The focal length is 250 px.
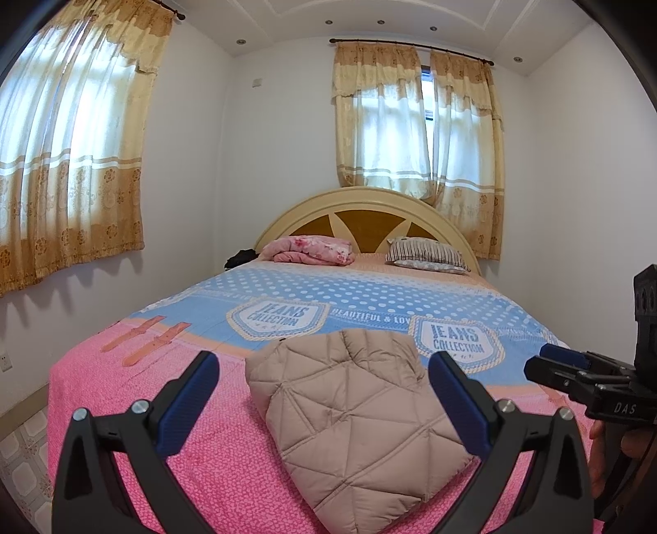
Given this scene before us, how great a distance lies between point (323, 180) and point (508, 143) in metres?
1.752

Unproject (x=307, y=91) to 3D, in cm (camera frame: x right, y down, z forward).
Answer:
(-12.2, -170.9, 180.9)

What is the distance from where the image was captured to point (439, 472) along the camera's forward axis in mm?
195

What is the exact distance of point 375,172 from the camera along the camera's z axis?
1.896m

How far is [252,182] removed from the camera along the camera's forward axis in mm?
2108

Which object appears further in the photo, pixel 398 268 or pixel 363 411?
pixel 398 268

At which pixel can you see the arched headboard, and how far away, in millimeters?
(366,213), 1936 millimeters

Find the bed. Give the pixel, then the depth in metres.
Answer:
(123,394), 0.353 metres

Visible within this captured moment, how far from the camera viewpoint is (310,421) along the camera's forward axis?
11.17 inches

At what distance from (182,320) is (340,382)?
0.602 meters

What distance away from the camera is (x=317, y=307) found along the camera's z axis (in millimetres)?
906

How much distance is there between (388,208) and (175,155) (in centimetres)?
175.2

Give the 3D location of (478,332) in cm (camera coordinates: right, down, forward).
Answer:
(53.9, 17.6, 73.2)

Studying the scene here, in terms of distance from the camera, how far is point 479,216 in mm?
1741

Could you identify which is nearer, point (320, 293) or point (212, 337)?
point (212, 337)

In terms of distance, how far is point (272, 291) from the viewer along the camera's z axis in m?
1.036

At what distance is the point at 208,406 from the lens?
0.391 m

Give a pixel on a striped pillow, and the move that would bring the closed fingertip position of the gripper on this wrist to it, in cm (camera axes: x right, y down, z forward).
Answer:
(425,254), offset (73.3, -21.8, 152.3)

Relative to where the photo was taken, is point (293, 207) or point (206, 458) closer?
point (206, 458)

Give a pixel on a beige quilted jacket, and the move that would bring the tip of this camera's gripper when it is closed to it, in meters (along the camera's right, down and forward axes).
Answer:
(353, 415), offset (0.041, 0.132, 0.150)

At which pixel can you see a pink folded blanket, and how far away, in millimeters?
[310,249], 1559 millimeters

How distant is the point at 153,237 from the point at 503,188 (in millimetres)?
2775
